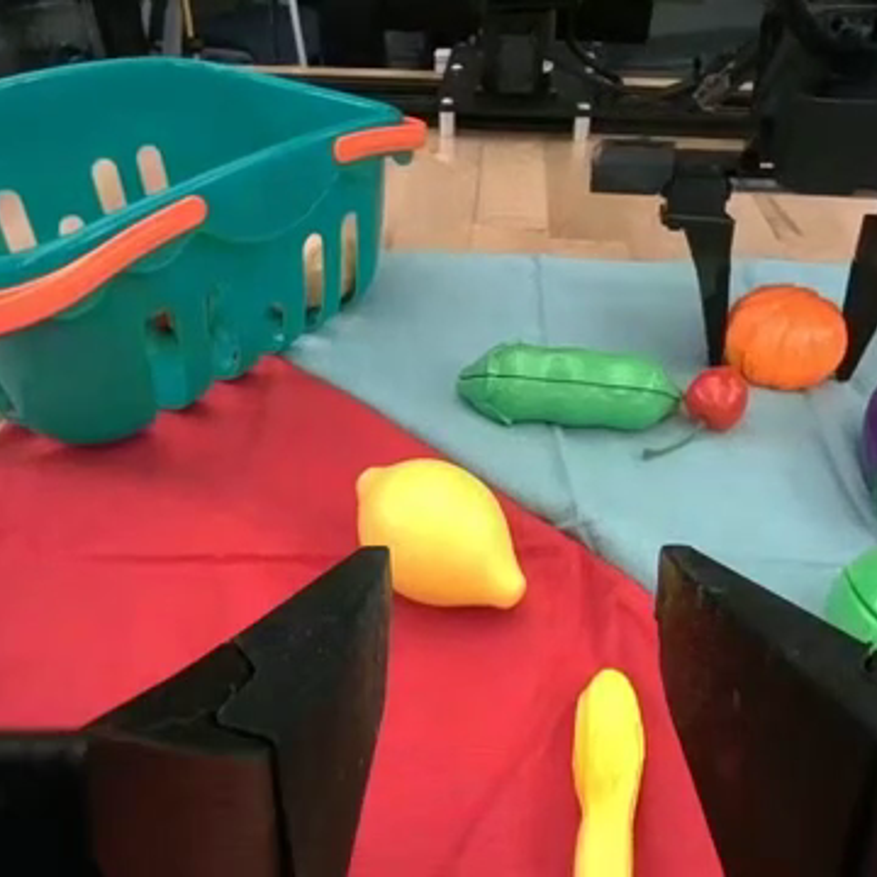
[request] In a straight line, how far is the lemon @ (437,534) from the fingertips? I need it in millimeters.
[reply] Approximately 125 mm
[request] Is the long green vegetable @ (568,386) to the gripper's left or to its right?
[reply] Right
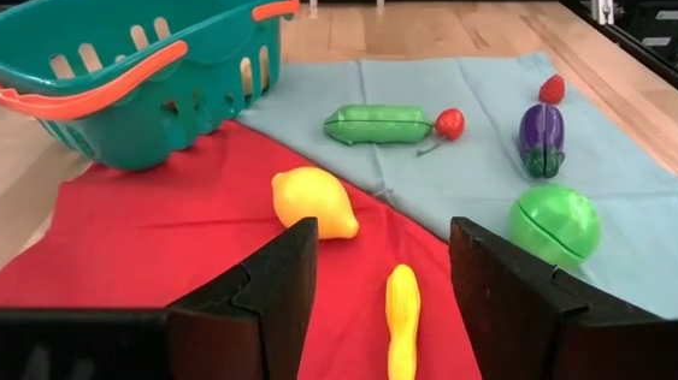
[request] In a straight line, how far is the thin yellow vegetable from the fingertips? I need it in millimeters.
[reply] Approximately 101 mm
[request] Is the purple eggplant to the gripper's left or to its right?
[reply] Right
